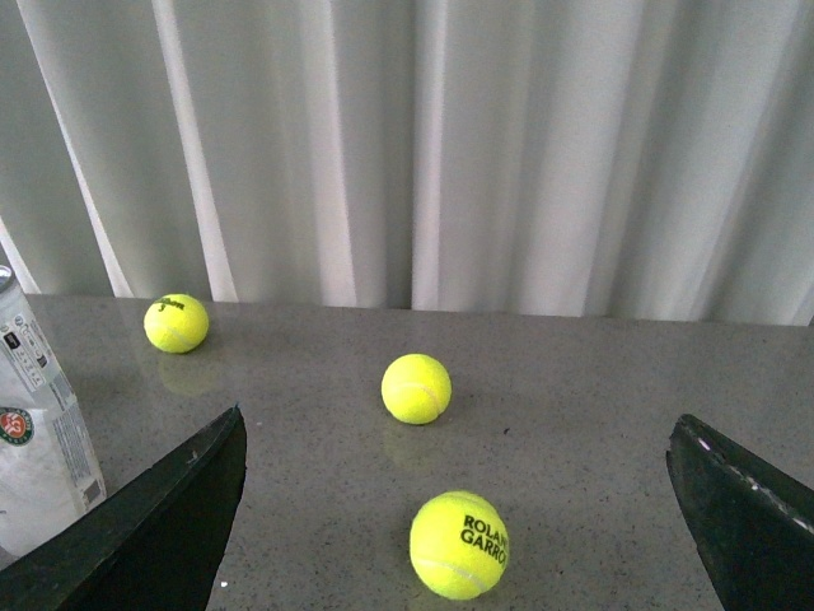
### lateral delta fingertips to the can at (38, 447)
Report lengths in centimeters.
That's 24.4 centimeters to the left.

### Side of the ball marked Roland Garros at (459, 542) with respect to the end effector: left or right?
Looks like right.

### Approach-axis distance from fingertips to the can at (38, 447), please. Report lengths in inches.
About 6.2 inches along the axis.

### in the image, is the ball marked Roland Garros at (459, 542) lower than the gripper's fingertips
Yes.

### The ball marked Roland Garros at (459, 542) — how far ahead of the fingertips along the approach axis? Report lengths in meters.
The ball marked Roland Garros at (459, 542) is 0.127 meters ahead.

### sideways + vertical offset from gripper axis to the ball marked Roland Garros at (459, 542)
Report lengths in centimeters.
In the end effector's frame, pointing the fingers straight at the ball marked Roland Garros at (459, 542) calls for a shift of 2.5 centimeters to the right and 21.6 centimeters down.

